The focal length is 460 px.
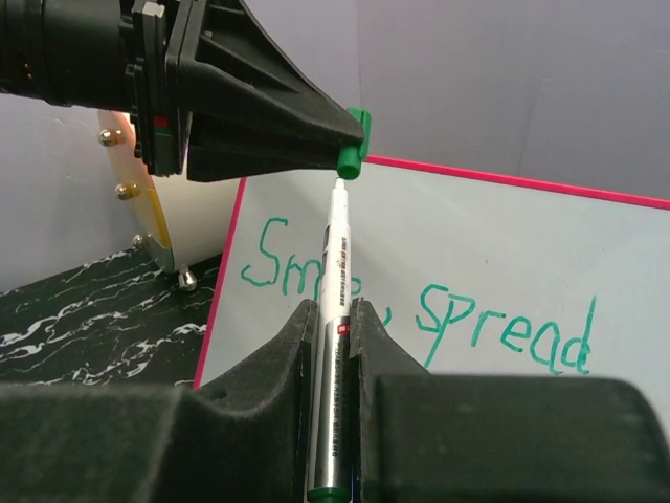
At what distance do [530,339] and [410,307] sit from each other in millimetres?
80

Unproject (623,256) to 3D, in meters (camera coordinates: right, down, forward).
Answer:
(0.177, 0.003, 0.267)

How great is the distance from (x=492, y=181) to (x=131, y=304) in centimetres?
52.3

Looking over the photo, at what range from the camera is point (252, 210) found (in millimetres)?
369

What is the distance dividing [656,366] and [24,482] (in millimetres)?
312

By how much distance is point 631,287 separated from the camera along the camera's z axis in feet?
0.865

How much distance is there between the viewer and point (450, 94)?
0.766 meters

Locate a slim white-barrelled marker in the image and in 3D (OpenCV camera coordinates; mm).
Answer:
[338, 246], at (1, -2, 156)

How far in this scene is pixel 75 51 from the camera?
191 millimetres

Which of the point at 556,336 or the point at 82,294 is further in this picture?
the point at 82,294

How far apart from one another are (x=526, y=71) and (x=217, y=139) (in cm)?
58.4

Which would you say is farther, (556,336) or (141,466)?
(556,336)

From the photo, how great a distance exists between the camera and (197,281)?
0.661 m

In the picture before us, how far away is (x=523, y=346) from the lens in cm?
28.3

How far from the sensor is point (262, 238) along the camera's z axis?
1.193 feet

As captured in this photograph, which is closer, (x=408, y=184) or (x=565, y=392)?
(x=565, y=392)

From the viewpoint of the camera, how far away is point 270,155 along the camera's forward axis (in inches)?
8.31

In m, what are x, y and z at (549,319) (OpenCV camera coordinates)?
(0.136, 0.043, 0.279)
